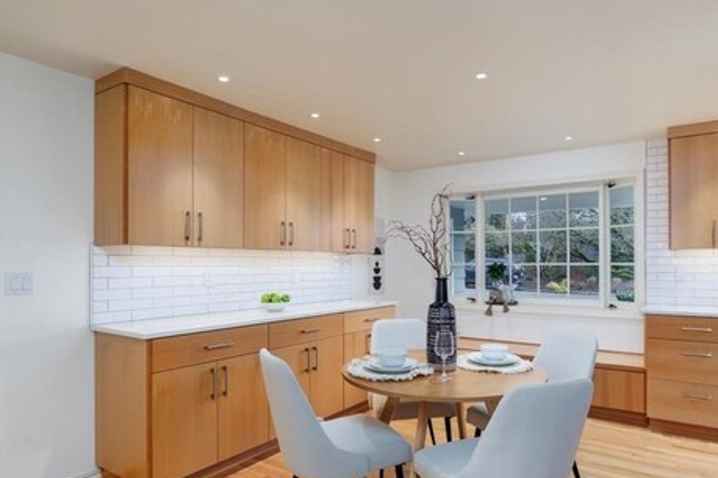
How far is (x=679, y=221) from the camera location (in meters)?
3.56

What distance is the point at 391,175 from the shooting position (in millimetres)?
5473

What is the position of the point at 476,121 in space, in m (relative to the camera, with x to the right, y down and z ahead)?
(0.90, -0.89, 3.57)

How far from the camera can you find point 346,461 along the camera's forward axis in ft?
6.30

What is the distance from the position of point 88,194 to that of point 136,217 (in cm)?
38

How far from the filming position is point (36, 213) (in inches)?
109

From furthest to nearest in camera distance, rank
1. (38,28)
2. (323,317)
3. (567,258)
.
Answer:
(567,258)
(323,317)
(38,28)

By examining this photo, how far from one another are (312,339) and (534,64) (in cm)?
237

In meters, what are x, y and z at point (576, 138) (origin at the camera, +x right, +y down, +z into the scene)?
(1.87, -0.86, 3.95)

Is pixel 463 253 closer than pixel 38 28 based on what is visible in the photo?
No

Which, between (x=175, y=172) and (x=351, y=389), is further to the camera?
(x=351, y=389)

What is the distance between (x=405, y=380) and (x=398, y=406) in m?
0.64

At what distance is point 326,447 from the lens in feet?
6.19

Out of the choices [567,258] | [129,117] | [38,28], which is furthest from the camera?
[567,258]

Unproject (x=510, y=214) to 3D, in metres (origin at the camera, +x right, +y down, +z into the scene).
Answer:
(1.57, -0.24, 4.74)

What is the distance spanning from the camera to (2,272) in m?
2.61

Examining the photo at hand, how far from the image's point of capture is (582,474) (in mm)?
2689

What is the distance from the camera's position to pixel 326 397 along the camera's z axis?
12.0ft

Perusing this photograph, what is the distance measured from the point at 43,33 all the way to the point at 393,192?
11.8 feet

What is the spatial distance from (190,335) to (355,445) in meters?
1.22

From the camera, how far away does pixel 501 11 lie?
205 cm

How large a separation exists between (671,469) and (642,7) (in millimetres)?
2638
